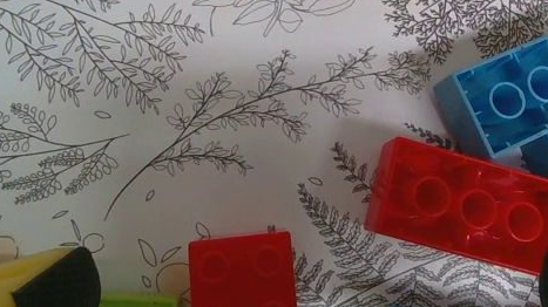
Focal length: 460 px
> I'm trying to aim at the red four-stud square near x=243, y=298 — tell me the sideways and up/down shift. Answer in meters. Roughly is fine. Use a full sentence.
Before approaching the red four-stud square near x=243, y=298, the arm must first move 0.02 m left and 0.04 m down.
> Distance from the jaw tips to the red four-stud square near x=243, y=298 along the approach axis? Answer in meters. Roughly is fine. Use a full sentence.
Looking down the gripper's axis, the fingertips are behind the red four-stud square near x=243, y=298 by 0.03 m.
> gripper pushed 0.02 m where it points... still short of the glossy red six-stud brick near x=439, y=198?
yes
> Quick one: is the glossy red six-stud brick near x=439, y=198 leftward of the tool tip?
no
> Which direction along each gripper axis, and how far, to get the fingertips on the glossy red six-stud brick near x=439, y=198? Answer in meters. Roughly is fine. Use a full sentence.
The fingertips will meet the glossy red six-stud brick near x=439, y=198 after a gripper-frame move of 0.04 m right, 0.02 m down and 0.05 m forward.
